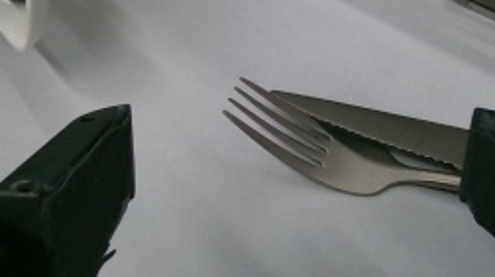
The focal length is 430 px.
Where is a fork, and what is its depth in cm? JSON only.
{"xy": [354, 167], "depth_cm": 15.0}
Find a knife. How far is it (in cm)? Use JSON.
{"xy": [433, 140], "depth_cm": 14.8}
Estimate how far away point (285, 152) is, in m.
0.159
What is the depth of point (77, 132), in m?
0.078
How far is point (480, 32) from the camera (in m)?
0.187
